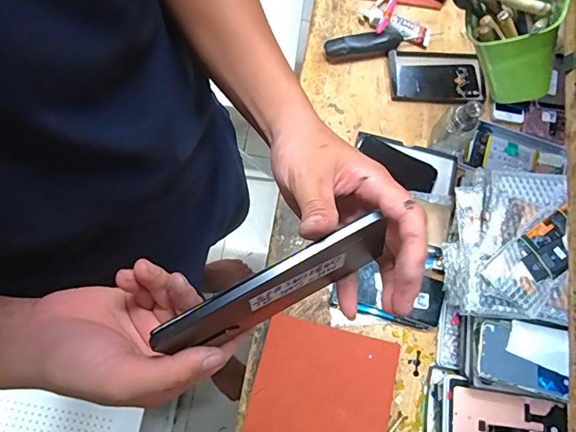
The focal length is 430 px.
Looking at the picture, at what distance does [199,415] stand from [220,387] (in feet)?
0.32

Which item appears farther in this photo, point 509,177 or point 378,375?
point 378,375

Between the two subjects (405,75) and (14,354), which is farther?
(405,75)

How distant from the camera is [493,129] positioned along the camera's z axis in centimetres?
76.4

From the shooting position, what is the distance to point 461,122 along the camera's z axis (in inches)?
26.28

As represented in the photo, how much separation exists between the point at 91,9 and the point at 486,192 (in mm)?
537

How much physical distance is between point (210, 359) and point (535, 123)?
751 millimetres

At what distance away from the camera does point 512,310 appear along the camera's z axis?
0.55 metres

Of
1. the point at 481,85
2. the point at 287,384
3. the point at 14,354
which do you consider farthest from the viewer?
the point at 481,85

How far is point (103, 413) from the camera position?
0.87m

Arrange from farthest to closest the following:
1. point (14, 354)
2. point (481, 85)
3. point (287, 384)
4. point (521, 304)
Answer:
point (481, 85)
point (287, 384)
point (521, 304)
point (14, 354)

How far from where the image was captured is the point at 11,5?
20.5 cm

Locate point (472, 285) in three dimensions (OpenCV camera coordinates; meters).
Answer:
(0.243, 0.092, 0.565)

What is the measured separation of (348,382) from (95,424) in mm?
555

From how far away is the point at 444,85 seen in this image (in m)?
0.80

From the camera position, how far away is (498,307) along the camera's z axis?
0.56 meters

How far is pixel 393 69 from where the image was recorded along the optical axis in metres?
0.79

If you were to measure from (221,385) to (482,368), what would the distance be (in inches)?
35.12

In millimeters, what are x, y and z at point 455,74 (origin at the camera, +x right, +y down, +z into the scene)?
(310, -263, 793)

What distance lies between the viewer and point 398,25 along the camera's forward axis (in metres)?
0.79

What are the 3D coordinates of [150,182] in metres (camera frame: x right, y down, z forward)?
(-0.115, -0.028, 0.359)

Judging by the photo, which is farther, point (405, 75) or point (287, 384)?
point (405, 75)

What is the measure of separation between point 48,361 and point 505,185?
55.9cm
